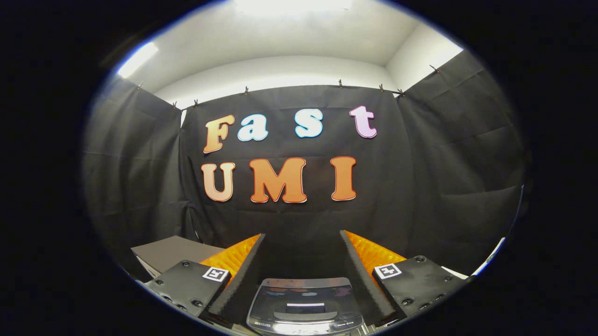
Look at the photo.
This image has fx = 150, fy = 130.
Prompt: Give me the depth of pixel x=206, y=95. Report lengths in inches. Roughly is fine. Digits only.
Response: 58

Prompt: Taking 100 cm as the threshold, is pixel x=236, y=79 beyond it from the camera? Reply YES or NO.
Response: YES

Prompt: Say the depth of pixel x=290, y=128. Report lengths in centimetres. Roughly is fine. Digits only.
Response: 107

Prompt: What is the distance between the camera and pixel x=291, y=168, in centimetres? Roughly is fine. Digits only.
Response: 101

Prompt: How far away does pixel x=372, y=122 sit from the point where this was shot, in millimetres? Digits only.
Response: 1051

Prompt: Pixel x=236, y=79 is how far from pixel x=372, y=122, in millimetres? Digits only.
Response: 1789

